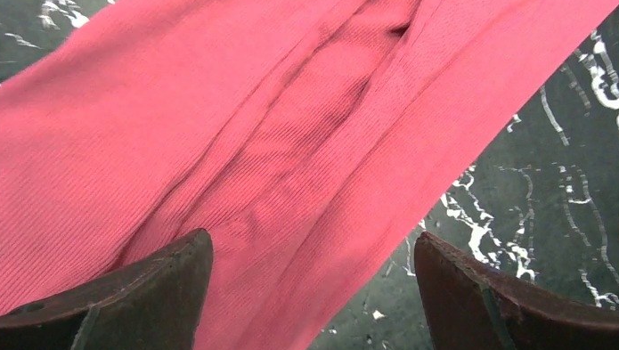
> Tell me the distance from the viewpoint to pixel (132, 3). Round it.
17 cm
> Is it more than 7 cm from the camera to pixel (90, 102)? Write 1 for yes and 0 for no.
1
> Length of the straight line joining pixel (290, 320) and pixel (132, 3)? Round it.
16 cm
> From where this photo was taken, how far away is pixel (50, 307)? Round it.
8 cm
